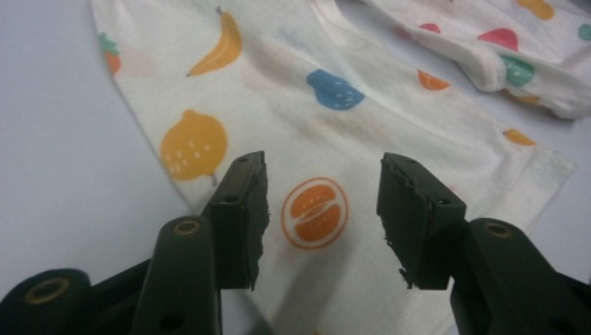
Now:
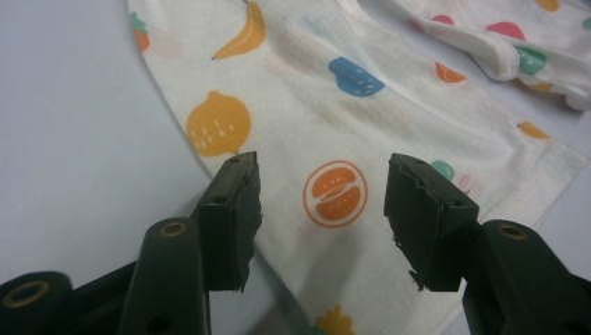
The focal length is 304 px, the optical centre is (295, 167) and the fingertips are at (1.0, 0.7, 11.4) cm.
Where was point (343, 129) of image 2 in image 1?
[323, 144]
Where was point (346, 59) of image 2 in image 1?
[324, 71]
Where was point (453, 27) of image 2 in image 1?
[439, 35]
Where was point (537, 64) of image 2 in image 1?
[524, 76]
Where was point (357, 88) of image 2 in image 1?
[336, 101]
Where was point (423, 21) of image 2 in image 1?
[409, 28]
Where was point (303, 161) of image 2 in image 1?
[281, 179]
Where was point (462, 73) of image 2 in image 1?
[446, 80]
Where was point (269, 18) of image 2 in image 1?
[245, 30]
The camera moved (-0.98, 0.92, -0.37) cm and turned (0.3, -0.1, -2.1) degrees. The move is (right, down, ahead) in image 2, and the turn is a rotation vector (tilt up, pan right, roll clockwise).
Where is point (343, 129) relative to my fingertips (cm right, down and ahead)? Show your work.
Match in image 1: (323, 144)
Lens distortion: small
Corrected for the turn = (323, 144) rotated by (-0.3, 0.1, 2.1) degrees = (324, 147)
Parallax in x = 324 − 343 = -19 px
Pixels from centre = 324 − 295 = 29 px
Depth = (focal length × move right − pixels from centre × move ahead) / parallax = (304 × (-0.98) − 29 × (-0.37)) / (-19) = (-297.92 − (-10.73)) / (-19) = -287.19 / (-19) = 15.1 cm
Right of the camera = (x − centre x) × depth / focal length = (343 − 295) × 15.1 / 304 = 2.4 cm
Down from the camera = (y − centre y) × depth / focal length = (129 − 167) × 15.1 / 304 = -1.9 cm
From the fingertips = (right, down, depth) − fingertips = (2.4, -1.9, 15.1) − (1.0, 0.7, 11.4) = (1.4, -2.6, 3.7) cm
If I closed now, would that point be between the fingertips? no
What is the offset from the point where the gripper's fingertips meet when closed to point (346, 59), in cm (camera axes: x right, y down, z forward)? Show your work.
Match in image 1: (324, 71)
Lens distortion: small
Corrected for the turn = (324, 71) rotated by (-0.3, 0.1, 2.1) degrees = (328, 74)
Parallax in x = 328 − 346 = -18 px
Pixels from centre = 328 − 295 = 33 px
Depth = (focal length × move right − pixels from centre × move ahead) / parallax = (304 × (-0.98) − 33 × (-0.37)) / (-18) = (-297.92 − (-12.21)) / (-18) = -285.71 / (-18) = 15.9 cm
Right of the camera = (x − centre x) × depth / focal length = (346 − 295) × 15.9 / 304 = 2.7 cm
Down from the camera = (y − centre y) × depth / focal length = (59 − 167) × 15.9 / 304 = -5.6 cm
From the fingertips = (right, down, depth) − fingertips = (2.7, -5.6, 15.9) − (1.0, 0.7, 11.4) = (1.7, -6.3, 4.5) cm
If I closed now, would that point be between the fingertips? no
